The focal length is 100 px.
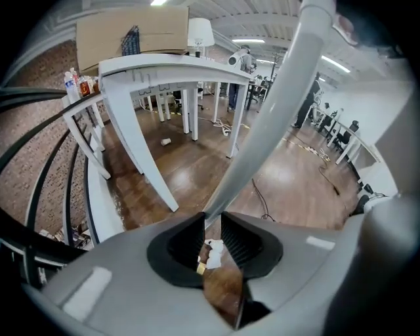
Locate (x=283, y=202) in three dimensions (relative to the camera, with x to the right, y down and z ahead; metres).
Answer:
(0.621, 0.329, 0.704)

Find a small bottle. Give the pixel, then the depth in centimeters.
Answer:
[165,140], 111.2 centimeters

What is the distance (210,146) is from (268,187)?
75.7 centimetres

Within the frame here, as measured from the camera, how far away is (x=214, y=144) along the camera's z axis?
3.958 ft

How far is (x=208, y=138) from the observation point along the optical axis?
51.28 inches

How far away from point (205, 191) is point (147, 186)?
0.489m

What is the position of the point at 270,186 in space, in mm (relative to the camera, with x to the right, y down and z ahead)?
(556, 198, 823)

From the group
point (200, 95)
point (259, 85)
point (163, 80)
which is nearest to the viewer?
point (163, 80)

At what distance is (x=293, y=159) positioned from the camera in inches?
44.17

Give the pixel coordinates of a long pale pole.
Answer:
(276, 111)

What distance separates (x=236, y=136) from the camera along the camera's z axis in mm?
860

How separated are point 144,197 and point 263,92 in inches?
267.97

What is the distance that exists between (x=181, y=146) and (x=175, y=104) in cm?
176.9

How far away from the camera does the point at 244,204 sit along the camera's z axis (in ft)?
2.294

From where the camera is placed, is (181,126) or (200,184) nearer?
(200,184)

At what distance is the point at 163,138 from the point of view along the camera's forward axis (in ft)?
4.092

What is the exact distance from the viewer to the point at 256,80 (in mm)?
2133

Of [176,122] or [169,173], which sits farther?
[176,122]

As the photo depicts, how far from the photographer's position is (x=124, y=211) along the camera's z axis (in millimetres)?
575
